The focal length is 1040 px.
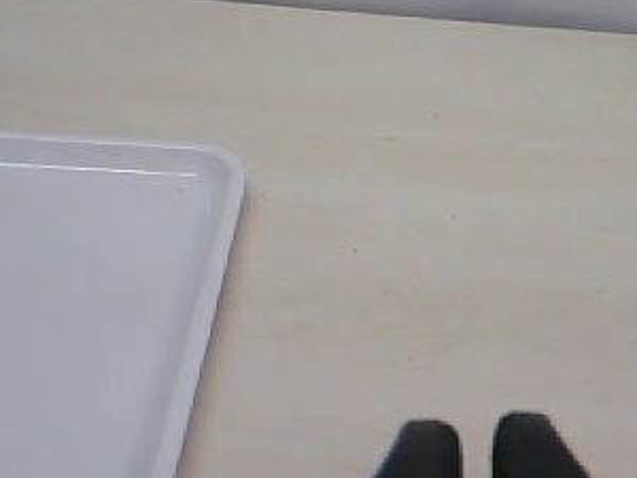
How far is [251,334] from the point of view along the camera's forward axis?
1.394 feet

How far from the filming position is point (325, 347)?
0.419 metres

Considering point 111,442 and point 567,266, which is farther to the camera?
point 567,266

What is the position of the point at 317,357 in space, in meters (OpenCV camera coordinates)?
(0.000, 0.047, 0.414)

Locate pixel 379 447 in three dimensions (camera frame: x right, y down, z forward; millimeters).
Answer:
(22, 75, 376)

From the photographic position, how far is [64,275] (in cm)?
45.6

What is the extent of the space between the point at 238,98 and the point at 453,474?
0.508 meters

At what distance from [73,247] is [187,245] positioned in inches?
1.91

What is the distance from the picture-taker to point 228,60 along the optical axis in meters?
0.635

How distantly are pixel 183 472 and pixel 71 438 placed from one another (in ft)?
0.143

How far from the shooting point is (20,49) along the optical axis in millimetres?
640

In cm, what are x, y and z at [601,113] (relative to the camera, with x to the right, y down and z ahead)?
(16.2, -7.2, 58.8)

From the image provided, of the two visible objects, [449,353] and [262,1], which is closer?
[449,353]

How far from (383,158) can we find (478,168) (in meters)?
0.050

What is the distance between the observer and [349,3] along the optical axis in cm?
70.7

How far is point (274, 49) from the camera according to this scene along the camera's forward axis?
2.127ft

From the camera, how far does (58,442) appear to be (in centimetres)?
37.9

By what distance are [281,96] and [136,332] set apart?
0.703 ft

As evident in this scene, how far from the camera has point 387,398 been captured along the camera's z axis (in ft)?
1.298

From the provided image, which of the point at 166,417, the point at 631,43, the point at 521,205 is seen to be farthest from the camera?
the point at 631,43

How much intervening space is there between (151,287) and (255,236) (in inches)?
2.22

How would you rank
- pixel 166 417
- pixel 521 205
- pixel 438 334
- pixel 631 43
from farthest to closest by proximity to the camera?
pixel 631 43, pixel 521 205, pixel 438 334, pixel 166 417

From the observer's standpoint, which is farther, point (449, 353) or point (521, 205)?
point (521, 205)
